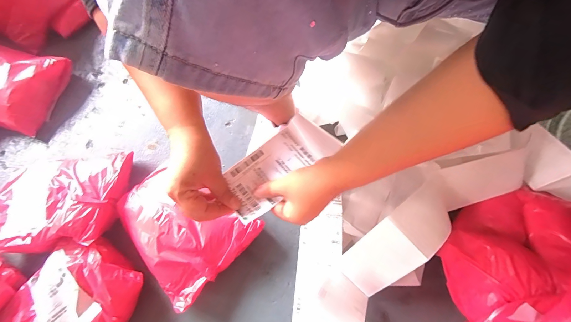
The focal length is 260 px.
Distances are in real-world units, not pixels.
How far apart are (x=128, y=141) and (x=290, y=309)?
0.46 m

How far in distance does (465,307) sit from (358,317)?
152mm

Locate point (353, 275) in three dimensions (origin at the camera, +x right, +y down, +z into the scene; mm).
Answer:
(112, 187, 422)

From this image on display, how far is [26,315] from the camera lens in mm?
385

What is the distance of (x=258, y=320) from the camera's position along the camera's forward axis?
0.43 meters

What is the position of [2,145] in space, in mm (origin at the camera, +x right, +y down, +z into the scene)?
(-587, -33, 533)

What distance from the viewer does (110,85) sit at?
0.58 m

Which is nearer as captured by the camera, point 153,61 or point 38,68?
point 153,61

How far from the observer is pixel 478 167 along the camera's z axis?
407 mm

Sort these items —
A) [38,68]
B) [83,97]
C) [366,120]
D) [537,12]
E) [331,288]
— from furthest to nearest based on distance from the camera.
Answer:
[83,97] > [38,68] > [366,120] > [331,288] > [537,12]

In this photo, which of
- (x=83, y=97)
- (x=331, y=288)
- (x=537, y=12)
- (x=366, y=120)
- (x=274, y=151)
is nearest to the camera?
(x=537, y=12)

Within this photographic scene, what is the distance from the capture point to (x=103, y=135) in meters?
0.54

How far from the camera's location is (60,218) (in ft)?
1.34

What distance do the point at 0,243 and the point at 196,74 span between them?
1.677 ft

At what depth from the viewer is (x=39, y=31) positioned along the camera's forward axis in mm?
584

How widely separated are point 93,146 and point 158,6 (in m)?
0.53

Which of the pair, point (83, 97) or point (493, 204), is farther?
point (83, 97)

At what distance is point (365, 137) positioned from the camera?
26.1 centimetres

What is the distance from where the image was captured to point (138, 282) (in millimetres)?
408

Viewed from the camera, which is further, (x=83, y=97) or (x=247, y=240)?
(x=83, y=97)

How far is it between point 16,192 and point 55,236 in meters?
0.14

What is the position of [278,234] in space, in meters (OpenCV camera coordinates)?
(-0.012, 0.133, 0.466)

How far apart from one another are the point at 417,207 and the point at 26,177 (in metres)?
0.68
